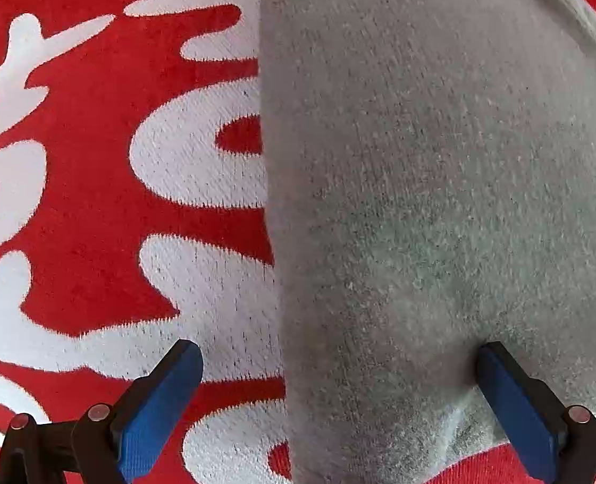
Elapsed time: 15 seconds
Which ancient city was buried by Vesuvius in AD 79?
Pompeii was buried when Vesuvius erupted in AD 79.
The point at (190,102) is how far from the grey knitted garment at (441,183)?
Just about 11.8 cm.
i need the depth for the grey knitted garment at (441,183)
Estimated at 10.8 cm.
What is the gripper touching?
The right finger appears to be pressing into the grey cloth, but nothing is clearly gripped.
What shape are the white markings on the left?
They are curvy, rounded, irregular shapes.
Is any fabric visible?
Yes, there is fabric in view.
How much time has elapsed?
15 seconds
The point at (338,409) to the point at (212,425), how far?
~6.4 cm
